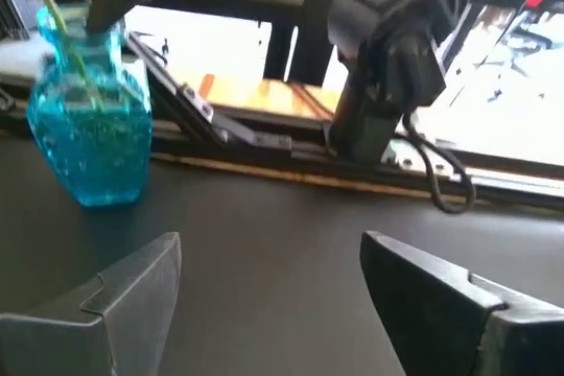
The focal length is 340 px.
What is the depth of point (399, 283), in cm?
8.4
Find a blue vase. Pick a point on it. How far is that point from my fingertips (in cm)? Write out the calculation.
Where the fingertips would meet: at (278, 245), depth ≈ 10.9 cm
Blue vase: at (89, 104), depth ≈ 19.5 cm
Forward = object depth − fingertip depth = 19.5 − 10.9 = 8.6 cm
Right of the fingertips ≈ -10.1 cm
Down from the fingertips ≈ -6.7 cm
Straight-line distance = √(forward² + right² + down²) = √(8.6² + (-10.1)² + (-6.7)²) = 14.9 cm
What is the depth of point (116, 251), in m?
0.233
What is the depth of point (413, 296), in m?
0.079
